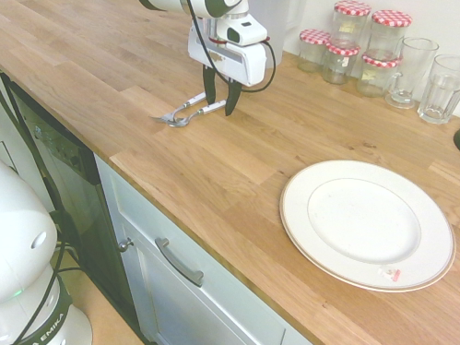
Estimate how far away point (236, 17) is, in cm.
65.8
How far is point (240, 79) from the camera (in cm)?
70.1
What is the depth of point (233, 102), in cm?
76.1
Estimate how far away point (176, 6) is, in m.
0.59
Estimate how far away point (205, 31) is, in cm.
69.4
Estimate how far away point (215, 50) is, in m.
0.73
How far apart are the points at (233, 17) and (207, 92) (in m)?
0.20
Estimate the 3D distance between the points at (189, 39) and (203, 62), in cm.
6.0
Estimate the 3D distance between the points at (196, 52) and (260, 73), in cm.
16.7
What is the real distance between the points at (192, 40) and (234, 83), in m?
0.14
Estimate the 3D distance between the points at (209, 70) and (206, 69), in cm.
1.0
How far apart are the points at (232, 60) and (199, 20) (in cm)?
13.0
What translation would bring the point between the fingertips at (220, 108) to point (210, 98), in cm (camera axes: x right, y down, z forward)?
-2.3, -2.4, 1.1
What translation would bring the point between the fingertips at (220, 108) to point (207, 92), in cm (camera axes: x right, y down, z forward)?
-2.9, -3.5, -0.2
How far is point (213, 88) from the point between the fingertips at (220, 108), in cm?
4.9
